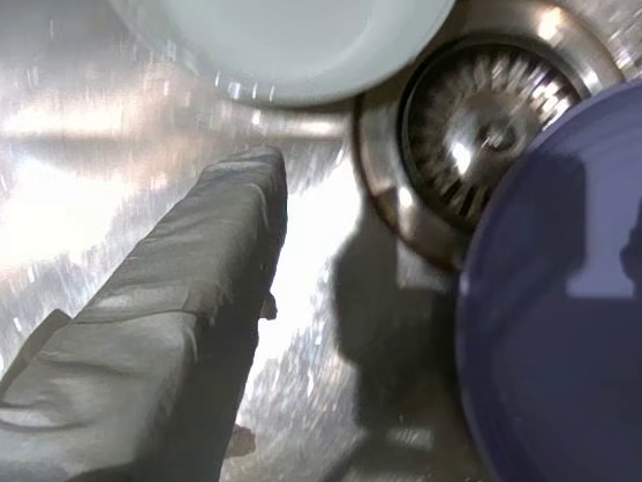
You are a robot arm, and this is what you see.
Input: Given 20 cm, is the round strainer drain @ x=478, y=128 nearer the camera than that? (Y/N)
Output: N
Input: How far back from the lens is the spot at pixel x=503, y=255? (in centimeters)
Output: 27.3
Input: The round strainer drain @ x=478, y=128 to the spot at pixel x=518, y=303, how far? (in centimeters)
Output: 7.2
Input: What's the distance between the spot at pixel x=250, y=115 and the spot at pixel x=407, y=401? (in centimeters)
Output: 12.5
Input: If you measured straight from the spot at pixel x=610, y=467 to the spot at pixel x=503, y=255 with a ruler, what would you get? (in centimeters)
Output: 9.1
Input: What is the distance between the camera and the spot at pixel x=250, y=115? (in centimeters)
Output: 29.4
